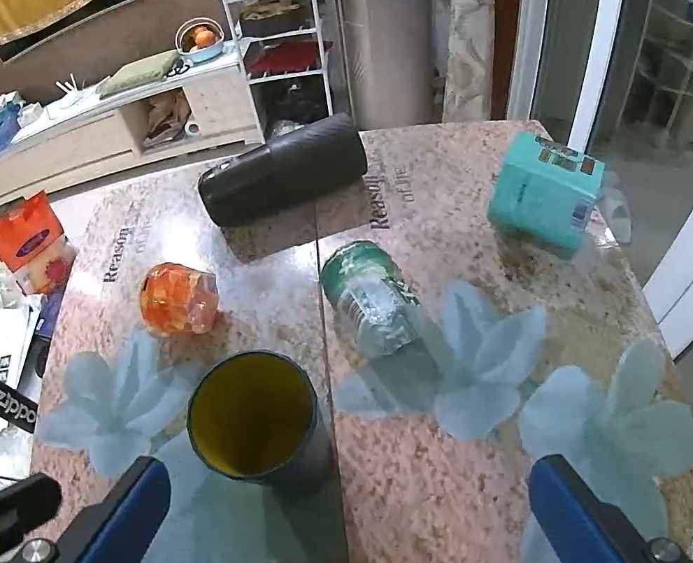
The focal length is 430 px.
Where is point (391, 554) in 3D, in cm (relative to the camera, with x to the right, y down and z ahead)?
(3.3, 19.5, 26.4)

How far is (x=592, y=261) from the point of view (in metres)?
0.40

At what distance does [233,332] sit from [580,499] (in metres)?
0.35

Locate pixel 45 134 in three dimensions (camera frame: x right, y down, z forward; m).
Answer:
(-1.445, -0.765, 1.626)

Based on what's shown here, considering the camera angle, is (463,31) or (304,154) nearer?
(304,154)

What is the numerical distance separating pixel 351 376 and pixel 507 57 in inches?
59.74

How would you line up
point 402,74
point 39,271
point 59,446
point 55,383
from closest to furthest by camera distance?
1. point 59,446
2. point 55,383
3. point 39,271
4. point 402,74

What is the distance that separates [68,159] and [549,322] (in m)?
2.22

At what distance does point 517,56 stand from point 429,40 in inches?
13.98

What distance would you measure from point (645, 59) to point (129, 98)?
2.21 metres

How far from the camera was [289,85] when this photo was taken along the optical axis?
1.73m

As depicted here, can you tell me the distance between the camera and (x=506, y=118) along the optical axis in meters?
1.59

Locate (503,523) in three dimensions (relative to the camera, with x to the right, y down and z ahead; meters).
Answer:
(0.117, 0.176, 0.266)

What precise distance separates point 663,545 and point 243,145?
1.99 meters

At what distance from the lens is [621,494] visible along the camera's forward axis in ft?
0.86

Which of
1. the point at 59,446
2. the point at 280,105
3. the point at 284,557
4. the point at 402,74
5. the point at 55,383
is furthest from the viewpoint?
the point at 280,105

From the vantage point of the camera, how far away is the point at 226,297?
41.9cm

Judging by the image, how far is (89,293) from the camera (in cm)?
45.1

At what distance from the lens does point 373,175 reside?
50.1cm

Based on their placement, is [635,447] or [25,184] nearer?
[635,447]

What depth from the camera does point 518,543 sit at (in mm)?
255

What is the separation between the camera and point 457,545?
261 millimetres

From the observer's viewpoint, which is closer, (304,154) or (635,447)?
(635,447)
